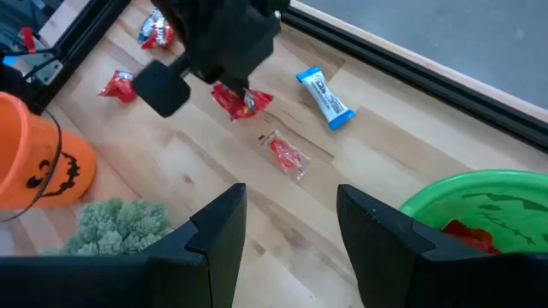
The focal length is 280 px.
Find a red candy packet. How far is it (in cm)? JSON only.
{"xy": [118, 89], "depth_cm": 46.7}
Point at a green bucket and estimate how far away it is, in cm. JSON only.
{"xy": [495, 199], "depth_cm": 21.0}
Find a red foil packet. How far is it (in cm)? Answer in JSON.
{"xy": [160, 38], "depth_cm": 46.4}
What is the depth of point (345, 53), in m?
0.382
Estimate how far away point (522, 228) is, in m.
0.229
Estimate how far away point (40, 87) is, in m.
0.534
